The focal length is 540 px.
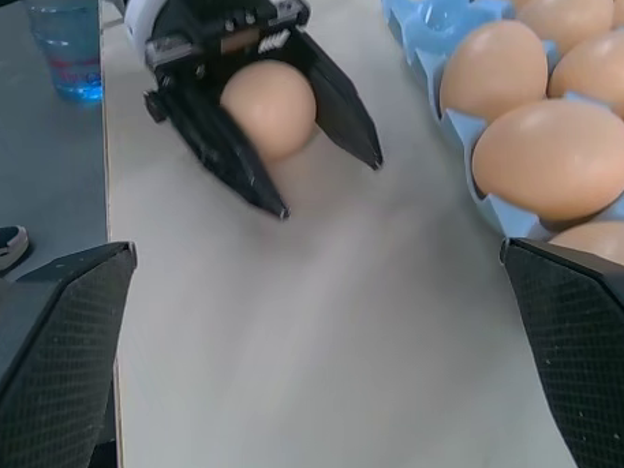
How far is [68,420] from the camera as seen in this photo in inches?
2.82

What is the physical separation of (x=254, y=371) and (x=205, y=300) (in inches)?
1.32

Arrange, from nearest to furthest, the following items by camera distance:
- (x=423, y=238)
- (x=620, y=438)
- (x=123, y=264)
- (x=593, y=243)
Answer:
(x=620, y=438), (x=123, y=264), (x=593, y=243), (x=423, y=238)

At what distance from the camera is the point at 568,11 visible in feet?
0.798

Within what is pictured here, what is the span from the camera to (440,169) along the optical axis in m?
0.237

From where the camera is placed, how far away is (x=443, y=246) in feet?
0.685

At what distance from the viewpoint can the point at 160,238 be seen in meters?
0.213

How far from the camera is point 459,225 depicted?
0.708ft

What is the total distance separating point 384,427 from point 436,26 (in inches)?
8.46

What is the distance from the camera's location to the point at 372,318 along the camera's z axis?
18.8 centimetres

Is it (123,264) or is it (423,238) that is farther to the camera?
(423,238)

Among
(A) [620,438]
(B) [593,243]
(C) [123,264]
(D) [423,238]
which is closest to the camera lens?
(A) [620,438]

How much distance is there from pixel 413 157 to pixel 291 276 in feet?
0.274

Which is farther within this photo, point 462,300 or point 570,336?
point 462,300

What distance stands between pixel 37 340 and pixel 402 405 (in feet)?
0.412

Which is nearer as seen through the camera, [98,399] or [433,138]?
[98,399]

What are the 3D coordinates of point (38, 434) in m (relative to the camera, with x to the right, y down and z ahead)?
(-0.032, 0.024, 0.064)

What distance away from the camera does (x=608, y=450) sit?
0.074 m

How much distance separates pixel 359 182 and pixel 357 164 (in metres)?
0.011

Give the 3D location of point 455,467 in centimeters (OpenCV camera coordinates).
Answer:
(4.0, 6.5, 15.3)

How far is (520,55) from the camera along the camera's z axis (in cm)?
21.1

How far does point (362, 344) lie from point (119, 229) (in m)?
0.107

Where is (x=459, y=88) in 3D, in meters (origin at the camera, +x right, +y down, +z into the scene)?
(0.059, -0.058, 0.215)
